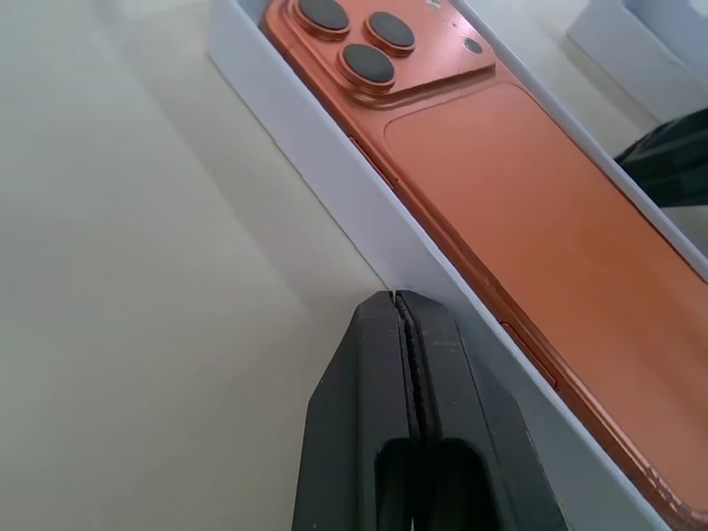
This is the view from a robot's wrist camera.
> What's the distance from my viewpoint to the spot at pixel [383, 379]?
approx. 6.2 centimeters
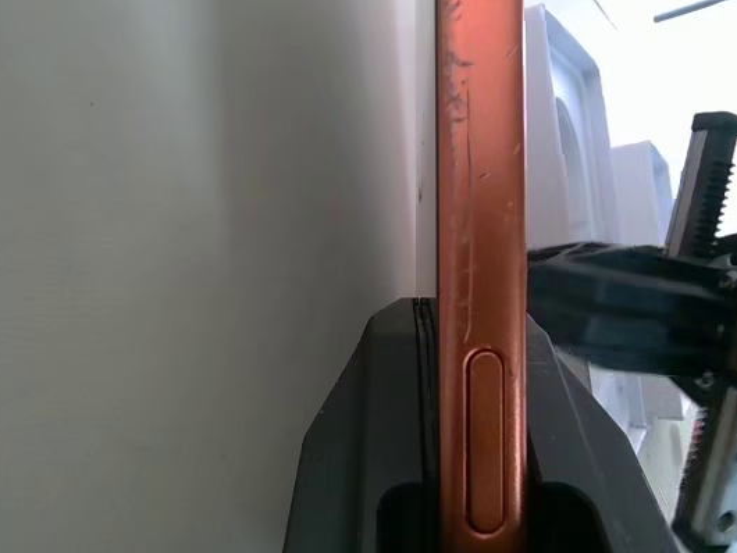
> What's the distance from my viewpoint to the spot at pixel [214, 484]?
approx. 10.1 centimeters
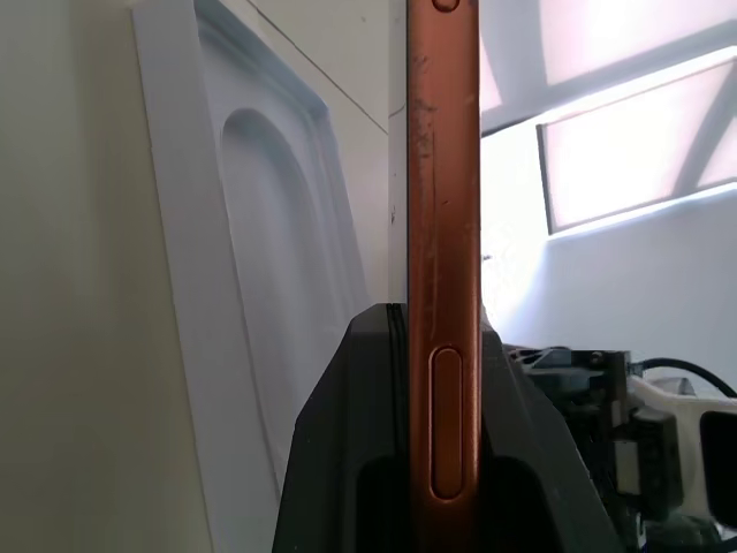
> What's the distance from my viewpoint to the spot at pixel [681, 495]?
approx. 16.3 centimeters
